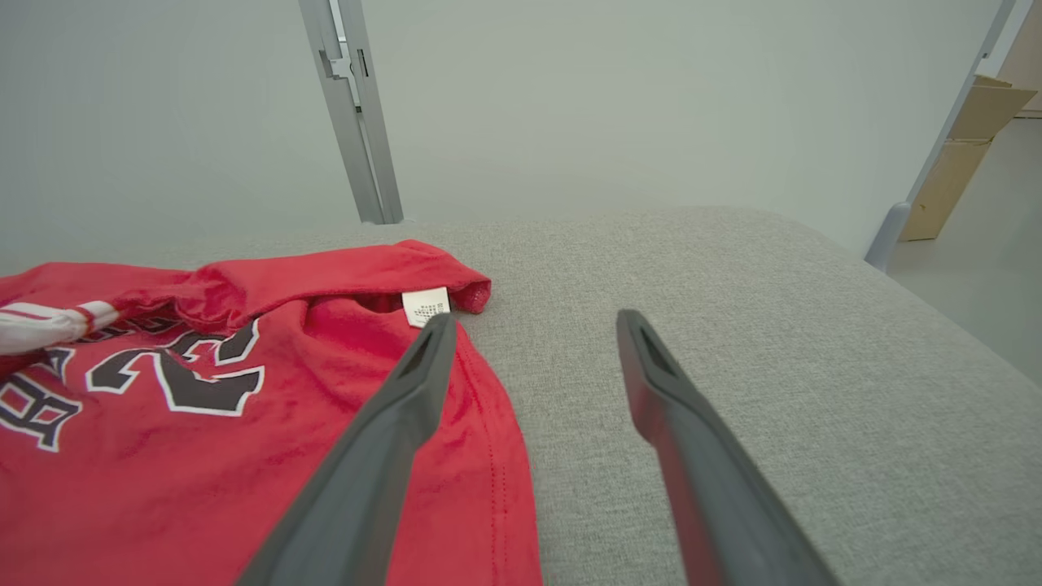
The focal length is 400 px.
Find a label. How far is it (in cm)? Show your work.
Location: (425, 303)
Edge pixels: (405, 311), (449, 304)
Span in pixels = sqrt((449 - 405)^2 + (311 - 304)^2) = 45 px
Real span ≈ 2.5 cm
Distance from the camera = focal length * real span / span in pixels = 400 * 2.5 / 45 = 22.2 cm
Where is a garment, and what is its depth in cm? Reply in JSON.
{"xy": [175, 413], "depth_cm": 18.4}
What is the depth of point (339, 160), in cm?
64.4
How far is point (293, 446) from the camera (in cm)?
18.0
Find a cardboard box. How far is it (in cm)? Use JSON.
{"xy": [953, 163], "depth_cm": 98.5}
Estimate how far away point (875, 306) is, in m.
0.286
